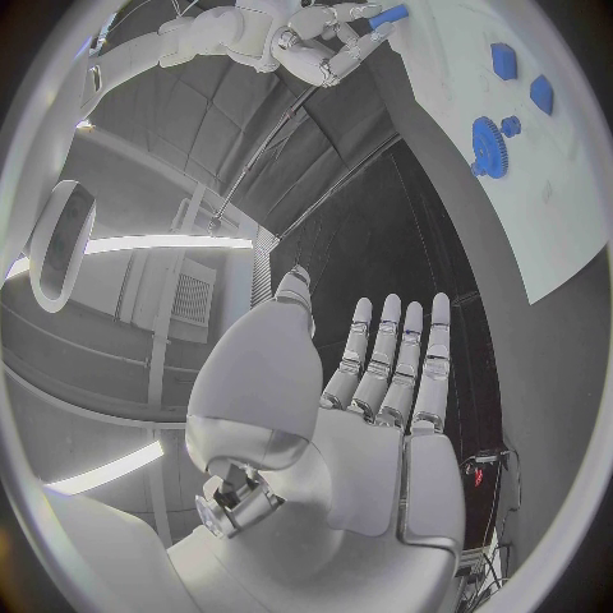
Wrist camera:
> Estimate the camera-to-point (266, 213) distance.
4.6 ft
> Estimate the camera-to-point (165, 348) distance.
5.8 ft
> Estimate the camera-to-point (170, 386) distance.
6.0 ft
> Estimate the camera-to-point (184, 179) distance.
7.3 ft
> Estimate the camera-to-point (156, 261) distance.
6.0 ft
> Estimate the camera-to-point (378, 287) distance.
2.4 ft
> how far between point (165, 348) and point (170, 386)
1.4 ft
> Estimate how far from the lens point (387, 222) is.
2.4 ft
